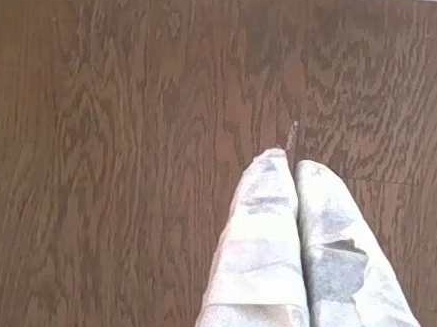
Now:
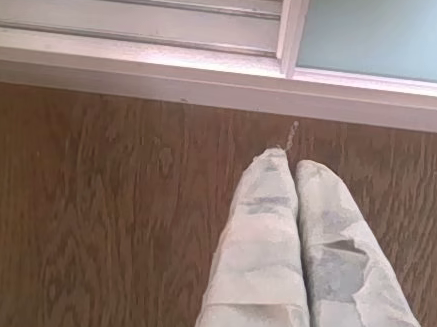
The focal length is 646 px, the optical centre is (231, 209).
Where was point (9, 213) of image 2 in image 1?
[27, 72]
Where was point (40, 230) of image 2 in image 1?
[56, 87]
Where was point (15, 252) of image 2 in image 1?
[33, 107]
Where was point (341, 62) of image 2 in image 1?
out of view
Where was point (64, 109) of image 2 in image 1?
out of view
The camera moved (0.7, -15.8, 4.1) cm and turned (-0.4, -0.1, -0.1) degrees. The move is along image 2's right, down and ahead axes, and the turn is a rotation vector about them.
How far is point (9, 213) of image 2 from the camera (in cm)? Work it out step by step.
Match in image 1: (27, 72)
Lens distortion: small
Without the rotation = (27, 72) rotated by (0.4, 0.1, 0.1) degrees = (28, 67)
Shift in y = 67 - 213 = -146 px
Pixels from centre = 67 - 209 = -142 px
Depth = (focal length * move down - pixels from centre * move ahead) / shift = (646 * (-15.8) - (-142) * 4.1) / (-146) = (-10206.8 - (-582.2)) / (-146) = -9624.6 / (-146) = 65.9 cm
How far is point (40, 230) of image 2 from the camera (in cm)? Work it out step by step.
Match in image 1: (56, 87)
Lens distortion: small
Without the rotation = (56, 87) rotated by (0.4, 0.1, 0.1) degrees = (57, 82)
Shift in y = 82 - 230 = -148 px
Pixels from centre = 82 - 209 = -127 px
Depth = (focal length * move down - pixels from centre * move ahead) / shift = (646 * (-15.8) - (-127) * 4.1) / (-148) = (-10206.8 - (-520.7)) / (-148) = -9686.1 / (-148) = 65.4 cm
